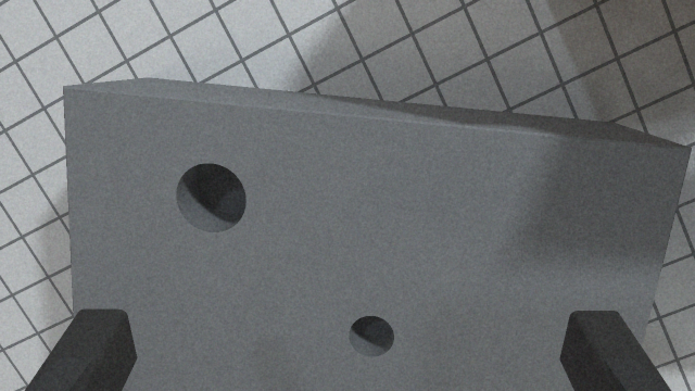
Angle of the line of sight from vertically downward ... 15 deg
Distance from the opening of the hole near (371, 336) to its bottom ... 11 millimetres
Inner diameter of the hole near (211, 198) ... 17 millimetres
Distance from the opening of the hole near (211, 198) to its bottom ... 17 millimetres
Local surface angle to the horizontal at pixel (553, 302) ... 0 deg
